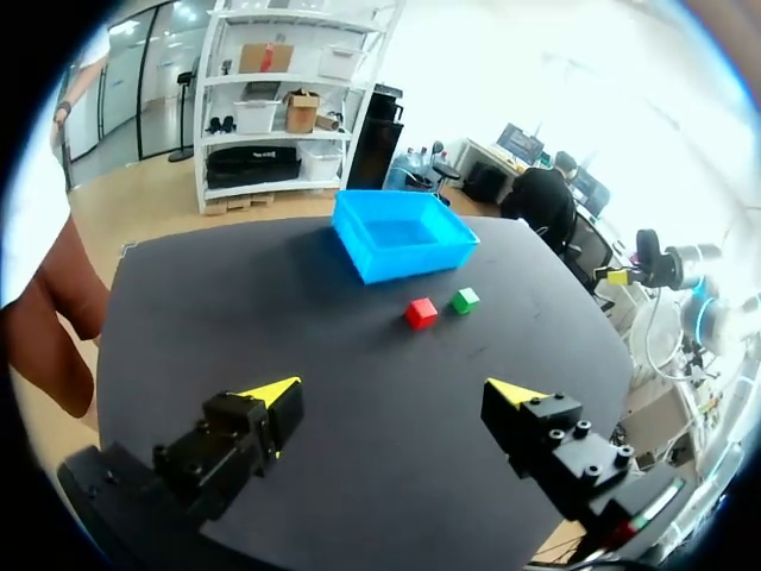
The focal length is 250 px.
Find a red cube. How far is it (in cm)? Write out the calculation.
Pixel: (421, 314)
Endpoints: (413, 301), (429, 326)
Span in pixels = sqrt((429 - 413)**2 + (326 - 301)**2) = 30 px
Physical span ~ 4.3 cm
Distance from the camera = focal length * physical span / span in pixels = 250 * 4.3 / 30 = 35.8 cm
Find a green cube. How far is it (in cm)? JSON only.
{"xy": [466, 300], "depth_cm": 38.3}
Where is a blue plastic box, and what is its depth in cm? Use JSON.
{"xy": [395, 232], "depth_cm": 48.7}
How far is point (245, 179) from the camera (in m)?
1.41
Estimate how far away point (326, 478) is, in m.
0.19
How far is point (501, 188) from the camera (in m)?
2.79
